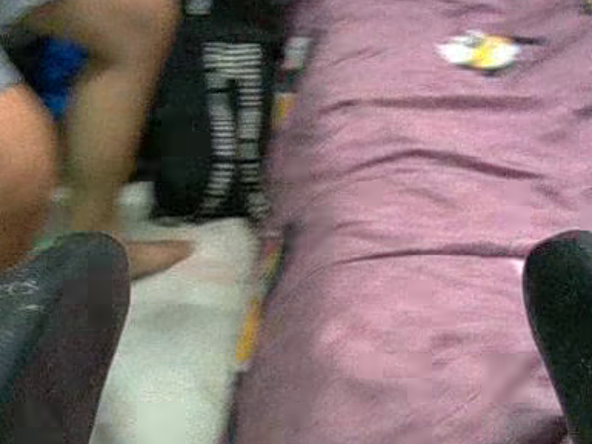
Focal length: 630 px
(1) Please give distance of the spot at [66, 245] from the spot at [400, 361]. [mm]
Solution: It comes to 283 millimetres.
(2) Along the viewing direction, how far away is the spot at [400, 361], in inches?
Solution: The spot at [400, 361] sits about 13.6 inches away.
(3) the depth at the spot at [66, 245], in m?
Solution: 0.088 metres from the camera.
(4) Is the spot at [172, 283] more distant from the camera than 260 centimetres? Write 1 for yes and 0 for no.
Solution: 0
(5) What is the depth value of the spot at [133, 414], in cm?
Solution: The depth is 84.9 centimetres.
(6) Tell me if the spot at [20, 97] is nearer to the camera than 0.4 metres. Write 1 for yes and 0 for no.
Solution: 0
